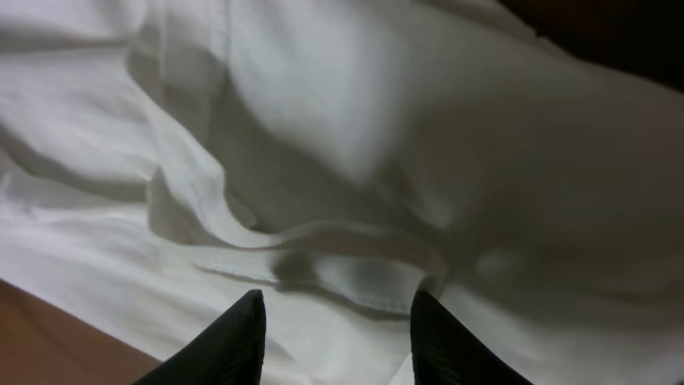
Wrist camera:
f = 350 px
Let me know the depth of the white garment @ (442, 159). [centimeters] Answer in a sentence. Answer: From the viewpoint of this photo, the white garment @ (442, 159) is 10.1 cm away.
side-to-side offset of the white garment @ (442, 159) from fingertips
[centimeters] Answer in a sentence. Answer: The TCP must translate sideways to align with the white garment @ (442, 159), by 3.0 cm right.
Find the gripper-frame vertical offset from the pointing axis to the white garment @ (442, 159). [centimeters] Answer in a sentence. Answer: To line the gripper up with the white garment @ (442, 159) in its own frame, it must move 3.7 cm up.
